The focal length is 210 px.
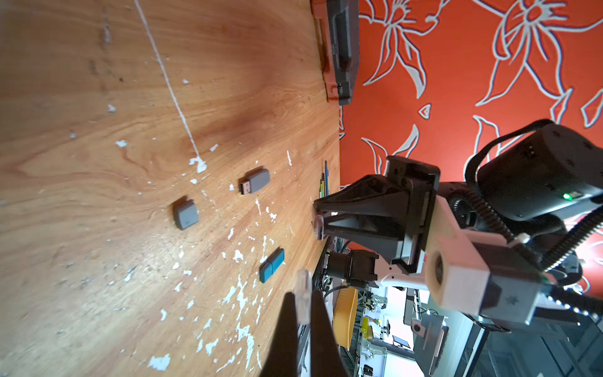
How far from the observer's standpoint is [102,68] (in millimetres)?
109

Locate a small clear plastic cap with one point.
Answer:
(303, 284)

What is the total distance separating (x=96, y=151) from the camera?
0.110 m

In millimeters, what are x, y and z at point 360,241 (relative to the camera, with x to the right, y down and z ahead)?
(57, 57, 217)

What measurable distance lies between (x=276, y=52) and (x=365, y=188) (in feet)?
0.645

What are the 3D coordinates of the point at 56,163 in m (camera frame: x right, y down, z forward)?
(-0.114, -0.008, 0.096)

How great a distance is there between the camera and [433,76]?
1.939 ft

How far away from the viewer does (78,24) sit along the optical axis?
0.328ft

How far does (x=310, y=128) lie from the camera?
1.336ft

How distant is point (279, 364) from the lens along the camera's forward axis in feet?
0.199

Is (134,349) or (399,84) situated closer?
(134,349)

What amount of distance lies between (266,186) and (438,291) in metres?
0.201

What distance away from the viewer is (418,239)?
0.697ft

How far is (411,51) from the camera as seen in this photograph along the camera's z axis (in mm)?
587

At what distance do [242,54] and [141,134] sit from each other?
0.420ft

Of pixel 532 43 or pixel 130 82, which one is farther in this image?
pixel 532 43

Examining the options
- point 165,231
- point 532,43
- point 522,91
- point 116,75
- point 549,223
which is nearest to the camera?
point 116,75

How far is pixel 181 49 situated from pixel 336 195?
0.171 m
